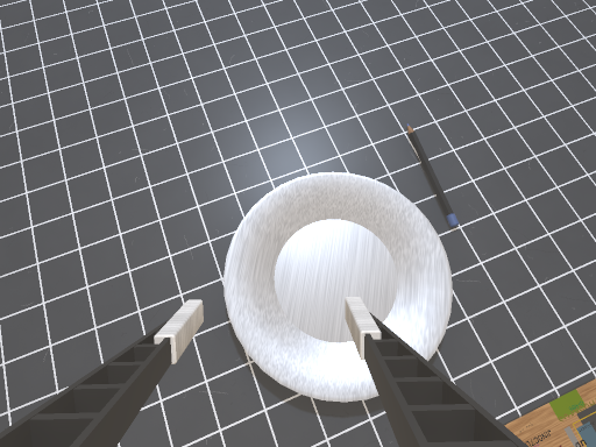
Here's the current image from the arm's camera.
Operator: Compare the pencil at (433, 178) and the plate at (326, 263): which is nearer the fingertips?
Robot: the plate
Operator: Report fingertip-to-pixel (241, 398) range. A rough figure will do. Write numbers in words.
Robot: fifteen centimetres
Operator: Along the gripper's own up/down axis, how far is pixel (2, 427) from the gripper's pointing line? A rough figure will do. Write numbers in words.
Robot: thirteen centimetres down
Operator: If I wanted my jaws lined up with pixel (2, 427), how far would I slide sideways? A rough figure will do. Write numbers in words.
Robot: twenty-one centimetres left
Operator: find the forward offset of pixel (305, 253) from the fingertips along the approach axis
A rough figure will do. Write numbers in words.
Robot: fourteen centimetres
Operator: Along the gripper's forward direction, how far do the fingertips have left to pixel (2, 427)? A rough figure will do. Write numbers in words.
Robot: nine centimetres
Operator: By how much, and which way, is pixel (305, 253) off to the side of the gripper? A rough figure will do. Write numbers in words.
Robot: two centimetres right
